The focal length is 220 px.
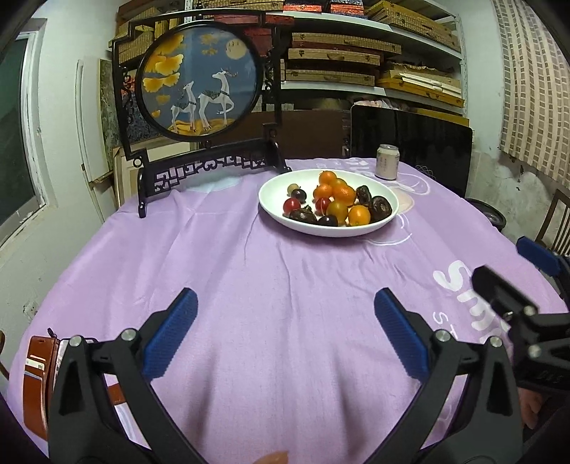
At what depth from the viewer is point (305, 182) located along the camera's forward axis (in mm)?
476

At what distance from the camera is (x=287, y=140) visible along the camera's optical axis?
1181 millimetres

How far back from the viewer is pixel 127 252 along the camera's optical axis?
298 mm

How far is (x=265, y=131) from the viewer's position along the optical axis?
0.54 m

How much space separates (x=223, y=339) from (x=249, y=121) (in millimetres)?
1189

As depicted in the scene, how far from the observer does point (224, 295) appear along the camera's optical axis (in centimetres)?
23.4

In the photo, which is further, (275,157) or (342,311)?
(275,157)

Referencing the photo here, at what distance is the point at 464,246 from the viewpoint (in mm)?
280

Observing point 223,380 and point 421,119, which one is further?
point 421,119

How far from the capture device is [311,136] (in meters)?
1.17

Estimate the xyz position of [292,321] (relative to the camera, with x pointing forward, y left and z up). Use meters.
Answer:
(0.205, -0.008, -0.095)

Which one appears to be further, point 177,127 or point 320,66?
point 320,66

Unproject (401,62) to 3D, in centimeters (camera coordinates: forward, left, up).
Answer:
(109.1, -84.7, 119.0)

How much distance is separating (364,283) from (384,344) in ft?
0.27

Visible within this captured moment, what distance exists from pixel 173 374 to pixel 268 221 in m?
0.28

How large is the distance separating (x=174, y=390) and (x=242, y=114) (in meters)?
0.55

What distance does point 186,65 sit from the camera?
0.35 m

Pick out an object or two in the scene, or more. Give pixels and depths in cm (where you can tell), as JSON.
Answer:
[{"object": "black carved stand", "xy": [198, 84], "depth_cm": 39.3}, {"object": "red wallet", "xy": [35, 374]}, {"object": "purple tablecloth", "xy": [249, 272], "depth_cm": 26.7}, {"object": "black panel", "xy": [428, 149], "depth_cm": 109.9}, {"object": "white oval plate", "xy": [356, 232], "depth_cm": 29.2}, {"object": "pale can", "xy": [388, 162], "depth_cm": 52.0}]
